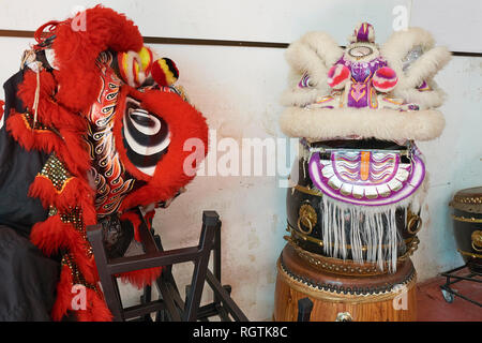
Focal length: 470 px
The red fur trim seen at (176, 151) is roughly 0.30 m across.
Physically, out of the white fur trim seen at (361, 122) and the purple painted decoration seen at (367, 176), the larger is the white fur trim.
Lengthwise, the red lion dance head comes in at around 0.94 m.
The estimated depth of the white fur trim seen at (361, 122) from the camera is 1.75 m.
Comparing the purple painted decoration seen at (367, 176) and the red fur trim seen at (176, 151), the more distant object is the purple painted decoration.
